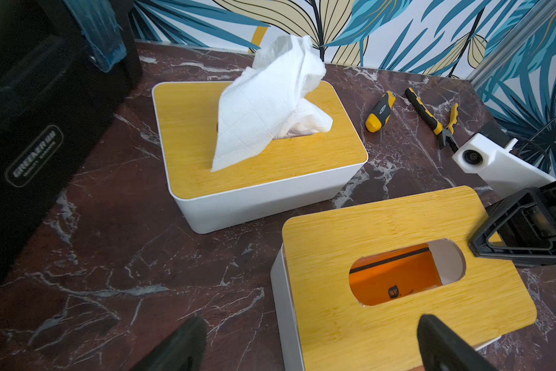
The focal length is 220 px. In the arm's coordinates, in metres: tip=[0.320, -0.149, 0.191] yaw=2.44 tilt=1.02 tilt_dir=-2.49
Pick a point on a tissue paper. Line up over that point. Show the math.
Tissue paper: at (266, 111)
Spot straight below the gripper: (257, 330)
Offset right in the image ≈ -0.029 m (measured parallel to the ground, though from here the point appears right of the landing spot)
Offset up in the image ≈ 0.132 m
Image right, in the arm's axes = (cos(yaw), sin(yaw)) = (cos(2.44), sin(2.44)) = (-0.764, 0.645)
Image up, in the arm's axes = (-sin(yaw), cos(yaw)) = (-0.645, -0.764)
Move = offset right × image right + offset up × image up = -0.029 × (-0.764, 0.645) + 0.132 × (-0.645, -0.764) = (-0.063, -0.120) m
Goal = tip + move = (0.320, -0.149) + (-0.063, -0.120) = (0.257, -0.269) m
Length of the move = √((-0.063)² + (-0.120)²) = 0.136 m
Lined up already (within 0.02 m)? 0.136 ≥ 0.02, so no
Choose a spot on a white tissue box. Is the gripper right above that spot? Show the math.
White tissue box: at (297, 175)
Spot straight below the gripper: (257, 330)
Offset right in the image ≈ 0.013 m
Offset up in the image ≈ 0.129 m
Image right, in the arm's axes = (cos(yaw), sin(yaw)) = (cos(2.44), sin(2.44)) = (-0.764, 0.645)
Image up, in the arm's axes = (-sin(yaw), cos(yaw)) = (-0.645, -0.764)
Move = offset right × image right + offset up × image up = 0.013 × (-0.764, 0.645) + 0.129 × (-0.645, -0.764) = (-0.093, -0.090) m
Goal = tip + move = (0.320, -0.149) + (-0.093, -0.090) = (0.227, -0.239) m
Length of the move = √((-0.093)² + (-0.090)²) = 0.129 m
Lined up (within 0.02 m)? 0.129 ≥ 0.02, so no
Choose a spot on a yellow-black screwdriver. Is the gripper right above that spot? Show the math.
Yellow-black screwdriver: at (379, 116)
Spot straight below the gripper: (257, 330)
Offset right in the image ≈ 0.189 m
Offset up in the image ≈ 0.336 m
Image right, in the arm's axes = (cos(yaw), sin(yaw)) = (cos(2.44), sin(2.44)) = (-0.764, 0.645)
Image up, in the arm's axes = (-sin(yaw), cos(yaw)) = (-0.645, -0.764)
Move = offset right × image right + offset up × image up = 0.189 × (-0.764, 0.645) + 0.336 × (-0.645, -0.764) = (-0.361, -0.135) m
Goal = tip + move = (0.320, -0.149) + (-0.361, -0.135) = (-0.041, -0.284) m
Length of the move = √((-0.361)² + (-0.135)²) = 0.385 m
Lined up (within 0.02 m)? 0.385 ≥ 0.02, so no
